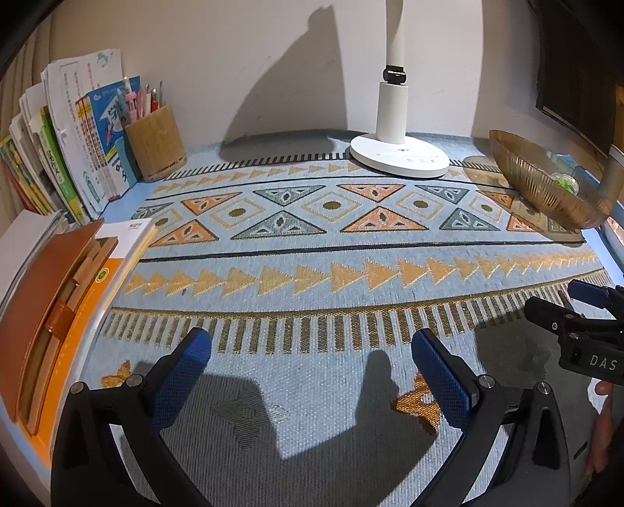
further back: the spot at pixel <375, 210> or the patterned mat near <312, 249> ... The spot at pixel <375, 210>.
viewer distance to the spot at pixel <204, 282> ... 176 mm.
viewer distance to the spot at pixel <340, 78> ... 322 mm.
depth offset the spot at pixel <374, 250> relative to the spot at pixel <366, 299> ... 32 mm.
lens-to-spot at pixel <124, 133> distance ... 282 mm.
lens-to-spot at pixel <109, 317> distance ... 150 mm.
